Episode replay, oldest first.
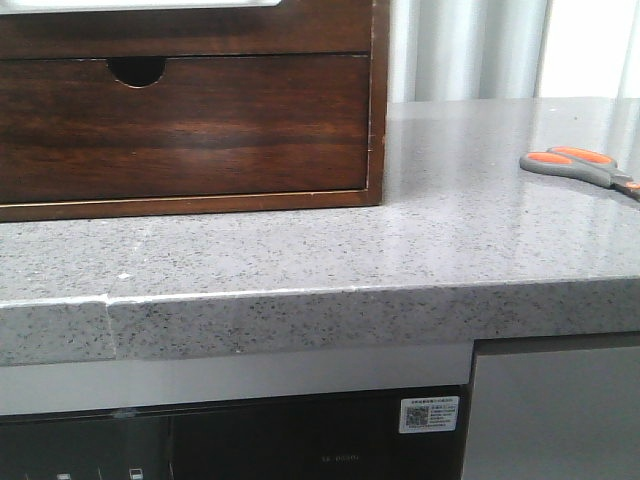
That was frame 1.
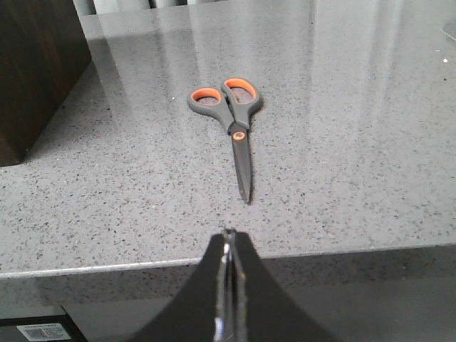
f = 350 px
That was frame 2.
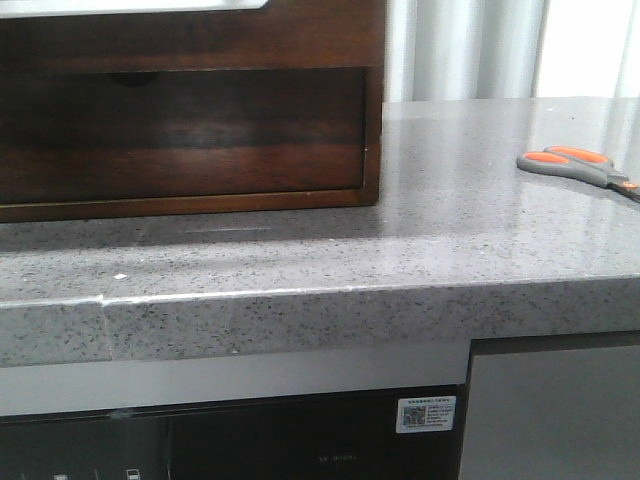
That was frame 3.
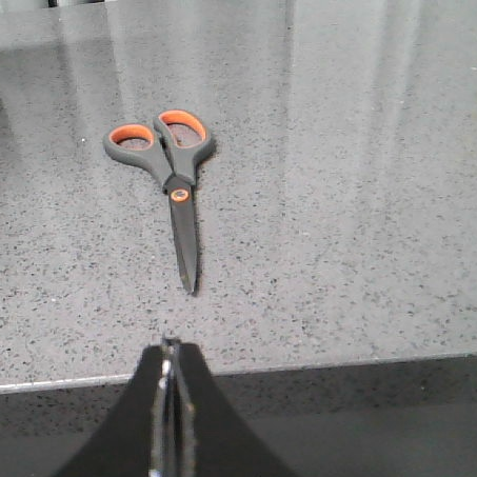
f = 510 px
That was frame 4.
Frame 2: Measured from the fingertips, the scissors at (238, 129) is 22.9 centimeters away.
